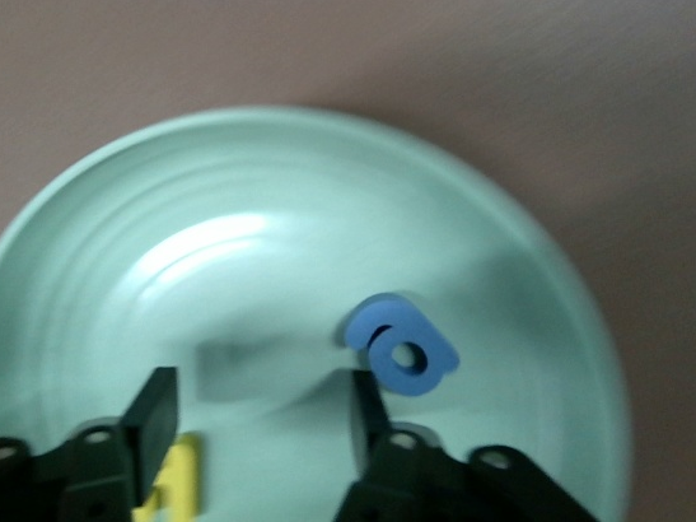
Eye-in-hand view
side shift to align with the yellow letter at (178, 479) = Left by 2.9 centimetres.
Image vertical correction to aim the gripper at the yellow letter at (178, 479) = Down.
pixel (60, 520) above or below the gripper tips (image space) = Below.
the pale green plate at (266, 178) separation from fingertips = 7.6 centimetres.
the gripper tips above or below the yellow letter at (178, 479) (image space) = Above.
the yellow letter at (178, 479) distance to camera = 16.9 centimetres.
